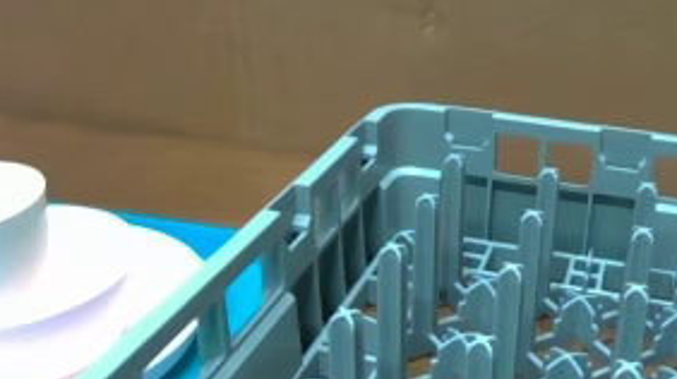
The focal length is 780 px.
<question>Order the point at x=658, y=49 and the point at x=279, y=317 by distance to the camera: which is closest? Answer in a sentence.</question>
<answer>Of the point at x=658, y=49 and the point at x=279, y=317, nearest the camera position is the point at x=279, y=317.</answer>
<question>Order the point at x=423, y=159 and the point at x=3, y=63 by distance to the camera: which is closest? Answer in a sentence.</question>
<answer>Of the point at x=423, y=159 and the point at x=3, y=63, nearest the camera position is the point at x=423, y=159.</answer>
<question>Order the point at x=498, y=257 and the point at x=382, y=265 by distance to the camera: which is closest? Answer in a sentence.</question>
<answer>Of the point at x=498, y=257 and the point at x=382, y=265, nearest the camera position is the point at x=382, y=265.</answer>
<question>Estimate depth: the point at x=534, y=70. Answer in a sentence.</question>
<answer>The distance between the lens and the point at x=534, y=70 is 57.6 centimeters.</answer>
